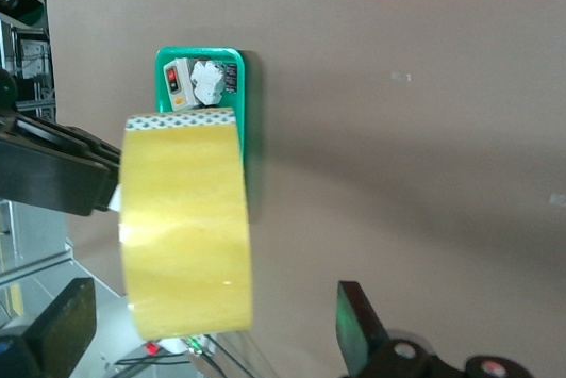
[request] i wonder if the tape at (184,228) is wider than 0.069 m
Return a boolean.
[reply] False
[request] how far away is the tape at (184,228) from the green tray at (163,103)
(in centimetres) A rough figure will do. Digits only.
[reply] 77
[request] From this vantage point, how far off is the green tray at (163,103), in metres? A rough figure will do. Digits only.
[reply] 0.92
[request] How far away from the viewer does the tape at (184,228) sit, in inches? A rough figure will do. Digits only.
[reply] 7
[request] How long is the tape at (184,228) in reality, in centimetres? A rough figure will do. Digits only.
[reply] 11
